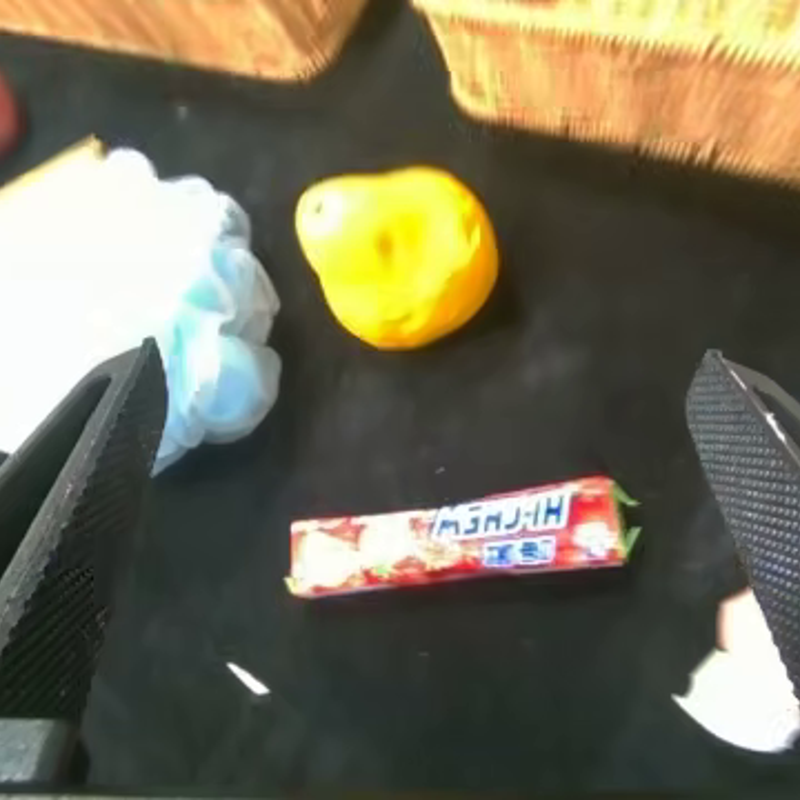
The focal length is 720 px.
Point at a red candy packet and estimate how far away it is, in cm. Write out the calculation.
Position in the image: (547, 530)
Edges: (291, 554), (620, 520)
Span in the image = sqrt((620 - 291)^2 + (554 - 520)^2) = 331 px
True span ≈ 12.6 cm
Distance = focal length * true span / span in the image = 720 * 12.6 / 331 = 27.4 cm
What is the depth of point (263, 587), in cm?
30.3
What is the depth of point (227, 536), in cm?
31.9
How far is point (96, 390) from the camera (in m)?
0.107
